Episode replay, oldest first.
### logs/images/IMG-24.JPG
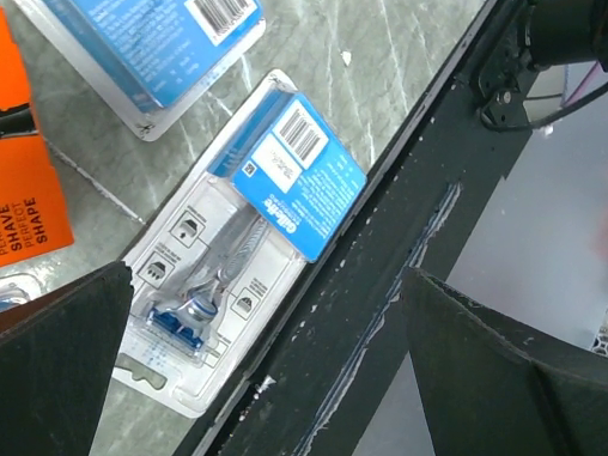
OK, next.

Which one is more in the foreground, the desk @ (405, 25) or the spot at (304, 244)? the spot at (304, 244)
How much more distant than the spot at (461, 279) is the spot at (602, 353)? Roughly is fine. 0.26 meters
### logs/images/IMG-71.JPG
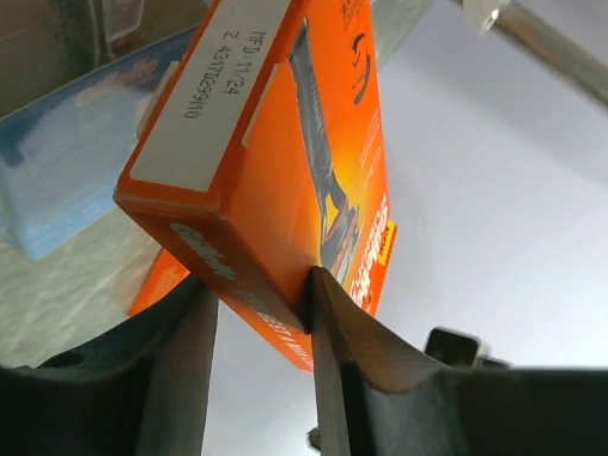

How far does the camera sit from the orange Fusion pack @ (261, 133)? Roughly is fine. 0.09 meters
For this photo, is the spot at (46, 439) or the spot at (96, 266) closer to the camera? the spot at (46, 439)
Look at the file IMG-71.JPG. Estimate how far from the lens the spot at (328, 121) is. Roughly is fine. 0.13 meters
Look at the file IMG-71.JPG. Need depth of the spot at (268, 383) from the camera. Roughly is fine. 0.62 meters
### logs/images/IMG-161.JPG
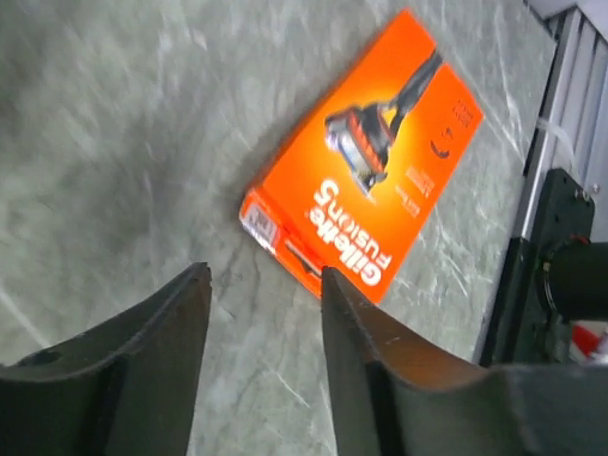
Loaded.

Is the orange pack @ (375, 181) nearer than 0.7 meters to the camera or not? yes
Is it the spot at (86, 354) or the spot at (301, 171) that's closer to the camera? the spot at (86, 354)
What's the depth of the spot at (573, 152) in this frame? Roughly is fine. 0.45 meters
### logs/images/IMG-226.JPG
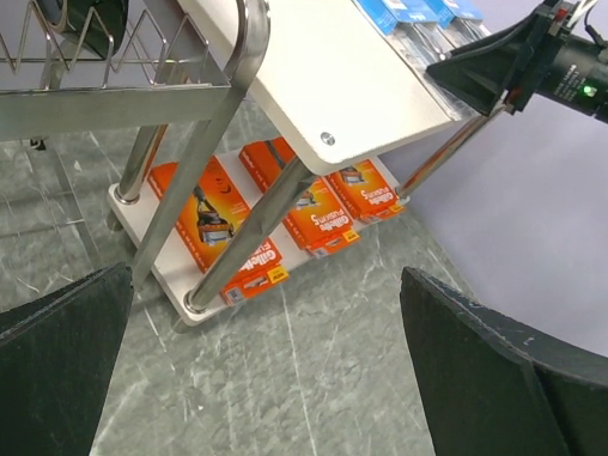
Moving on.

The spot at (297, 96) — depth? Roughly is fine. 0.35 meters
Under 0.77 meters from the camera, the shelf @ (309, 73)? yes
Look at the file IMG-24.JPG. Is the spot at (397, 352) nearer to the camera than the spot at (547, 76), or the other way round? the spot at (397, 352)
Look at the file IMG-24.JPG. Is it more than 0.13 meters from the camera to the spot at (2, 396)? no
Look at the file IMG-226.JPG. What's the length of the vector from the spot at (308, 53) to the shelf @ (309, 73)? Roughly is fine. 0.03 meters
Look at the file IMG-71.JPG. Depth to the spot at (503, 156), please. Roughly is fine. 0.50 meters
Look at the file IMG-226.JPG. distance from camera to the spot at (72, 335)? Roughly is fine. 0.11 meters
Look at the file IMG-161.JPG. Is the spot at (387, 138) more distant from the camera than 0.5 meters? no
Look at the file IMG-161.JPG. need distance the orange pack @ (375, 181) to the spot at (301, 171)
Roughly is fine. 0.05 meters
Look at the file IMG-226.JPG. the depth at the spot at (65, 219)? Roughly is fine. 0.57 meters
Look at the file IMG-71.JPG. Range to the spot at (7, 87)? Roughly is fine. 0.13 meters
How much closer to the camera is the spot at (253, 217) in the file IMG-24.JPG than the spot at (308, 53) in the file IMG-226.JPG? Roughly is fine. 0.11 meters
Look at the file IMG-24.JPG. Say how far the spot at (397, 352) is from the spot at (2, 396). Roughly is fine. 0.34 meters
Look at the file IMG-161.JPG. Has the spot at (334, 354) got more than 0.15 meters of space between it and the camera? no
